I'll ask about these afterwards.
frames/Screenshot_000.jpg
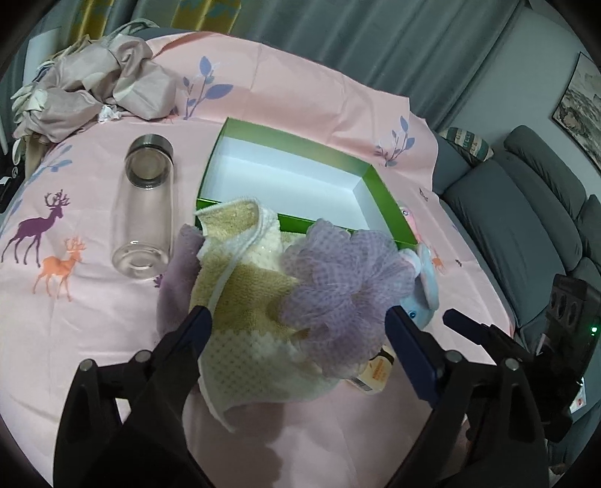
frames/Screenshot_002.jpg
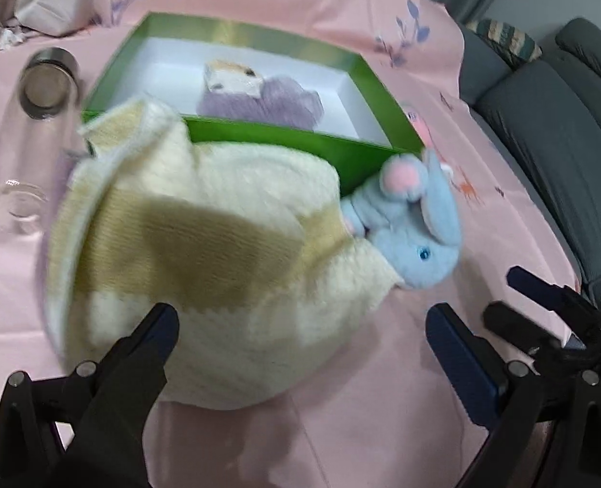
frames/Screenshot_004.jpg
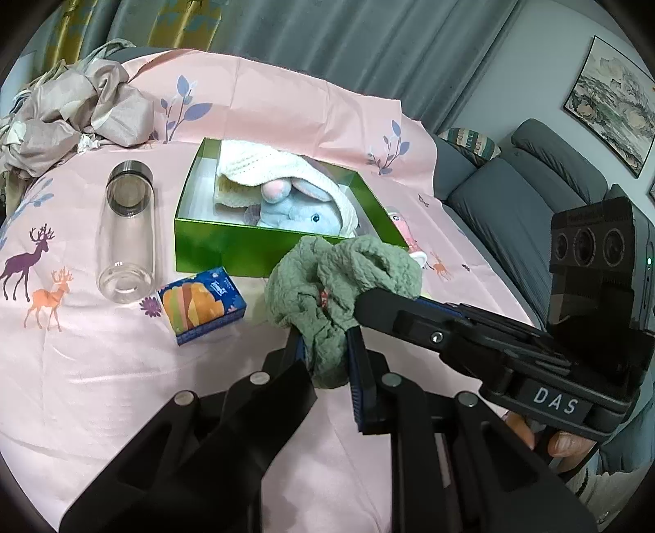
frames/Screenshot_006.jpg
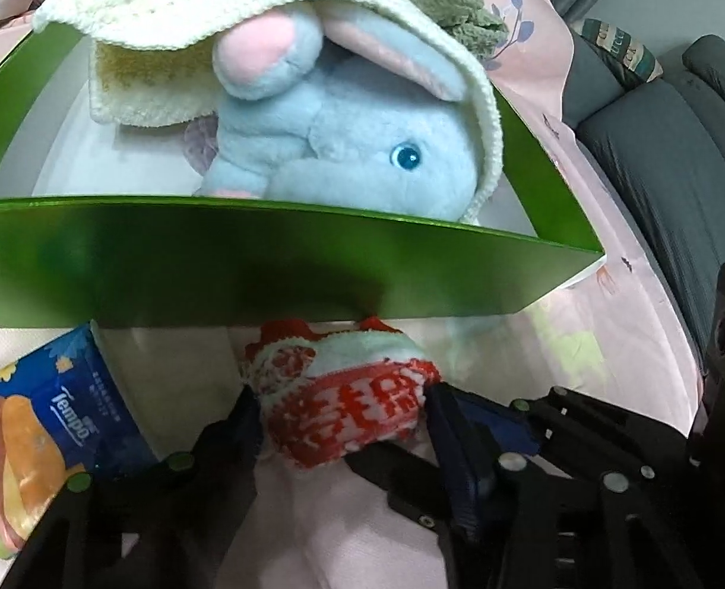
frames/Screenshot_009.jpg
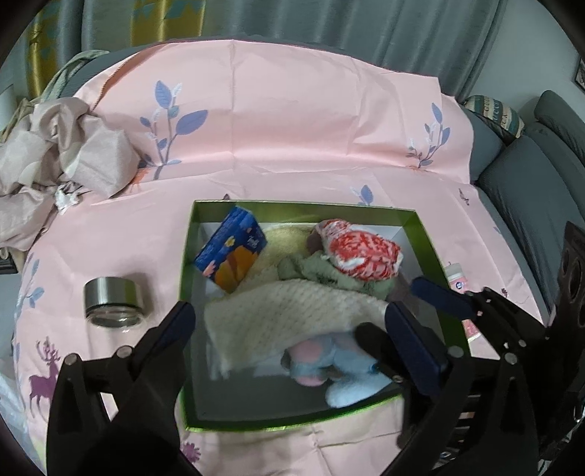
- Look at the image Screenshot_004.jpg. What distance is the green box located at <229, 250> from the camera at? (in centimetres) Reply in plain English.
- Around 23 centimetres.
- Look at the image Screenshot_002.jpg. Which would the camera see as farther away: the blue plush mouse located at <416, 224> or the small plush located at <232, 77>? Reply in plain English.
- The small plush, I'd say.
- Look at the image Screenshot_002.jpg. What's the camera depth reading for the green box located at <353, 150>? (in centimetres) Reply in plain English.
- Roughly 20 centimetres.
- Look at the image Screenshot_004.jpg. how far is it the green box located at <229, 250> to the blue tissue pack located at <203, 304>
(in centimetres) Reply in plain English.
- 6 centimetres
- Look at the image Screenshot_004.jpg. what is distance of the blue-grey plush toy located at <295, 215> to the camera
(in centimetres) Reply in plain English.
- That's 25 centimetres.
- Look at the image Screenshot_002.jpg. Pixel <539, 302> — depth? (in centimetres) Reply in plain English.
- About 18 centimetres from the camera.
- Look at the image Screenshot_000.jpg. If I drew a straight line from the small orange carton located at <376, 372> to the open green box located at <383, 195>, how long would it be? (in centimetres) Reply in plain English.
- It comes to 27 centimetres.
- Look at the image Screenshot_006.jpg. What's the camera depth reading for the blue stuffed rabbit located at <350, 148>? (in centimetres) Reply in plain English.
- It's 9 centimetres away.
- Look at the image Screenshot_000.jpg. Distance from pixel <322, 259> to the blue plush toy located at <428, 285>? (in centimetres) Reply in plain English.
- ~14 centimetres
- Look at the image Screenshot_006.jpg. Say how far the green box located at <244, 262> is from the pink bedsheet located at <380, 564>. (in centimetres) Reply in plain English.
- Best guess: 12 centimetres.
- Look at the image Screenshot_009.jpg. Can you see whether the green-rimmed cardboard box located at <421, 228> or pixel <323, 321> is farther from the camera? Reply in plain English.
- The green-rimmed cardboard box located at <421, 228> is deeper.
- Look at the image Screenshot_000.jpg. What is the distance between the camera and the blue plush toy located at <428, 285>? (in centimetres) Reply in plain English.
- 21 centimetres.
